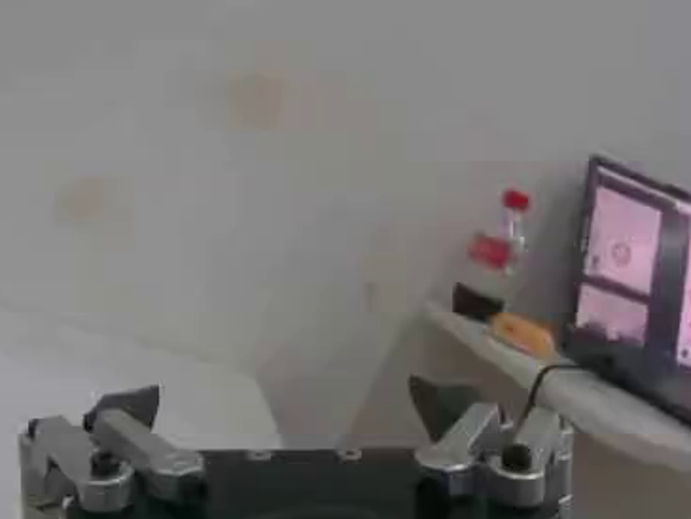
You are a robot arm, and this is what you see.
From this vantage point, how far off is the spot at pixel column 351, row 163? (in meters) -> 0.761 meters
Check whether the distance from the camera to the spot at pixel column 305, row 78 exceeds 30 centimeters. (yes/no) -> yes
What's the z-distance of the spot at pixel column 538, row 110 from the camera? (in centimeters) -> 82.3 centimeters
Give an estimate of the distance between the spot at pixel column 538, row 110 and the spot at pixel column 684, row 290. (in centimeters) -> 30.8 centimeters
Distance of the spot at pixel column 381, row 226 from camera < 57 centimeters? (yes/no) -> no
